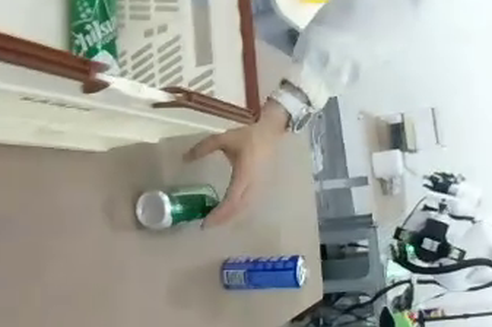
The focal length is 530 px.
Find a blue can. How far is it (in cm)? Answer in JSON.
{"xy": [279, 270], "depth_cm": 79.4}
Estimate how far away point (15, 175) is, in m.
0.495
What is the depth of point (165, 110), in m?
0.412
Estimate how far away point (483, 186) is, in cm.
387.0
